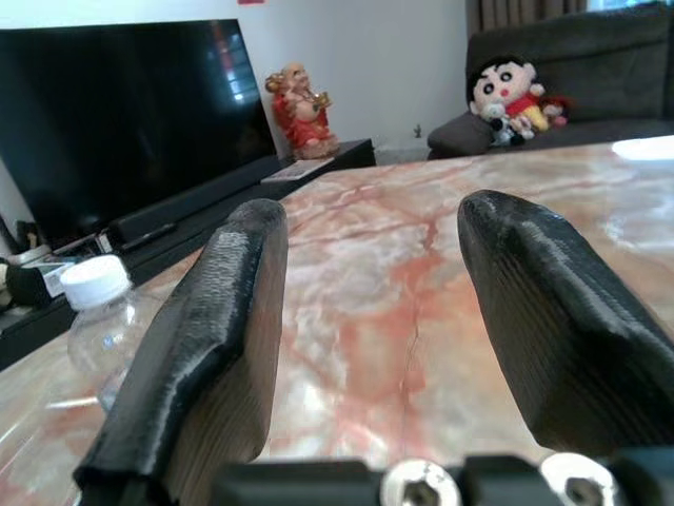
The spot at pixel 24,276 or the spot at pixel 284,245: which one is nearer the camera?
the spot at pixel 284,245
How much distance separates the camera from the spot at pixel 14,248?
126.8 cm
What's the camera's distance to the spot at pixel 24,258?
122.4 cm
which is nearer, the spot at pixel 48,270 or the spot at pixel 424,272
the spot at pixel 424,272
